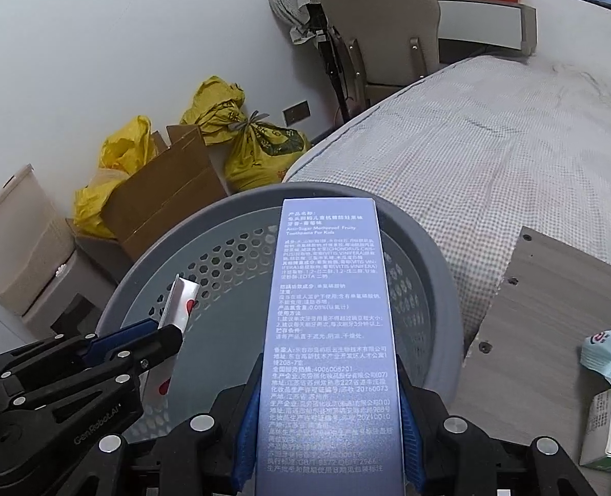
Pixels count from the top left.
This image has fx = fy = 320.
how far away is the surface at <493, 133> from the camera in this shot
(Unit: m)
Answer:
About 0.492 metres
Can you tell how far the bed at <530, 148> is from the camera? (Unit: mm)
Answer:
About 439 millimetres
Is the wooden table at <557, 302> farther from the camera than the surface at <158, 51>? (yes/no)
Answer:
No
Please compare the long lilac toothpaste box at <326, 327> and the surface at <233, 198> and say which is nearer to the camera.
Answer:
The long lilac toothpaste box at <326, 327>
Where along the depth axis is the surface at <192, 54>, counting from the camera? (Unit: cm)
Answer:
About 102.6 centimetres
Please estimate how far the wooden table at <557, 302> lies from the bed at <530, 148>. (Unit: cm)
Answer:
About 42.8 centimetres
